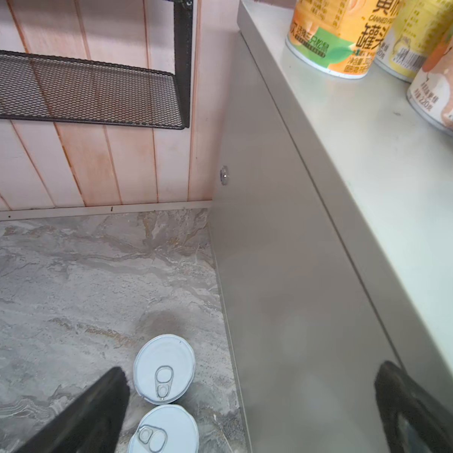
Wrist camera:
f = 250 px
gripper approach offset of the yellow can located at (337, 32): 15.4 centimetres
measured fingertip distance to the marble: 43.5 centimetres
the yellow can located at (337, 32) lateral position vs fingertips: 6.3 centimetres right
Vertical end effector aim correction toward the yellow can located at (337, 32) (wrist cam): Up
